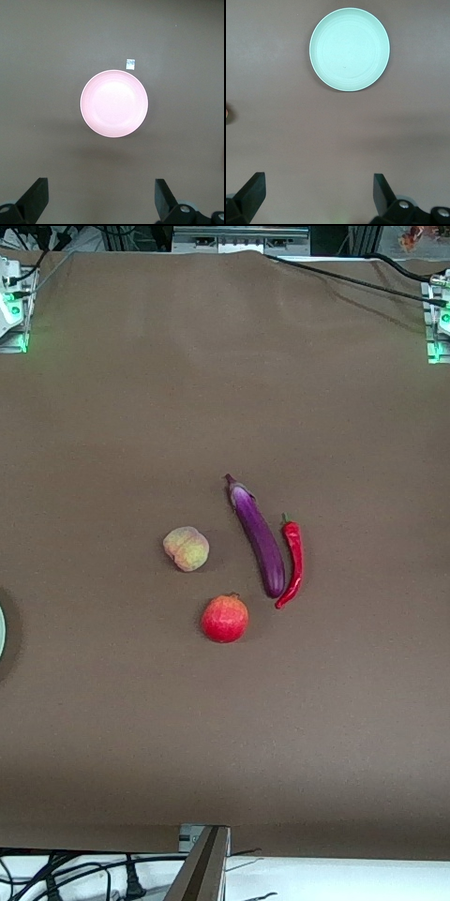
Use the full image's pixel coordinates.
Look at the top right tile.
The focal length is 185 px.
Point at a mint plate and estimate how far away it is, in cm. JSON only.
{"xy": [349, 49], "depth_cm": 53.6}
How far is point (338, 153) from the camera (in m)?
0.599
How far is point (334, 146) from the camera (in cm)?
59.4
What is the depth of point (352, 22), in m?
0.519
